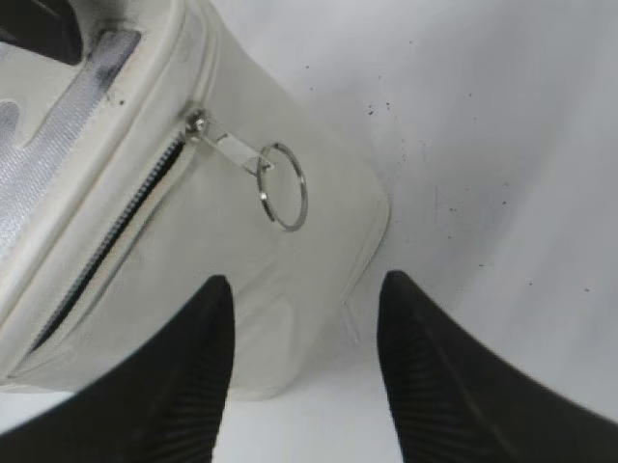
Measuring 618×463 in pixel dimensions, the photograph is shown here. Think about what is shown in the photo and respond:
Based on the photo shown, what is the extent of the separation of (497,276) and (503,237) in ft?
0.055

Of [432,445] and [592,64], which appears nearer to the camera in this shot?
[432,445]

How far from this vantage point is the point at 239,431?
21.5 cm

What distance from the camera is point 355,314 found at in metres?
0.215

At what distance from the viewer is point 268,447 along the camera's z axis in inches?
8.07

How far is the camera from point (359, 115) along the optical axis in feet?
0.865

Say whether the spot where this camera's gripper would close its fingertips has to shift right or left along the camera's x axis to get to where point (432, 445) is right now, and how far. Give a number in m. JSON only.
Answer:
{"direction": "right", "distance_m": 0.021}

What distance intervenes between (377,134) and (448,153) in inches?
1.67

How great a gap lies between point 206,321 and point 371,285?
0.135m

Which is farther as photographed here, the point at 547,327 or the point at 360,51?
the point at 360,51

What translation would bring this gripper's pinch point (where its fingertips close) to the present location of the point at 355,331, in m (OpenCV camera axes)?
(0.021, 0.027, 0.089)

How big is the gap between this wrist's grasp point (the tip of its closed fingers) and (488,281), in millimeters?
104

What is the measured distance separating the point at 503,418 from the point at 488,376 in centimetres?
1.2

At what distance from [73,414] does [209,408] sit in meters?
0.035

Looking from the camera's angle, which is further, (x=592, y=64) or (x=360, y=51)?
(x=360, y=51)

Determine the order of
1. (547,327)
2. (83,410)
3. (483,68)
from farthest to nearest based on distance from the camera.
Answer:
1. (483,68)
2. (547,327)
3. (83,410)

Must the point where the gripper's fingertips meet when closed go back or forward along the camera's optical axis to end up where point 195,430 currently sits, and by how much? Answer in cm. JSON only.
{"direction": "back", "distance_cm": 3.5}

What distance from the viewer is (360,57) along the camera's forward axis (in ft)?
0.916

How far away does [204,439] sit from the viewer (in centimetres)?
9.3

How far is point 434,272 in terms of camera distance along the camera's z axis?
0.682ft

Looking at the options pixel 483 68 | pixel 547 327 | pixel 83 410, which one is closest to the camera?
pixel 83 410

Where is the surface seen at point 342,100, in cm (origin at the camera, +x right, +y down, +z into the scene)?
(1.8, -6.6, 27.4)

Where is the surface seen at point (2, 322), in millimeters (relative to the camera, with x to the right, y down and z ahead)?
(-74, 26, 115)

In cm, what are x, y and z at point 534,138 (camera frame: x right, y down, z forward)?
(9.7, -3.3, 20.8)

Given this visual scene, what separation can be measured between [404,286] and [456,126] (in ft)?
0.475

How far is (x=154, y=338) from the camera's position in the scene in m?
0.088

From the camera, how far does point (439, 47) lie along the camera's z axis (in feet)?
0.828
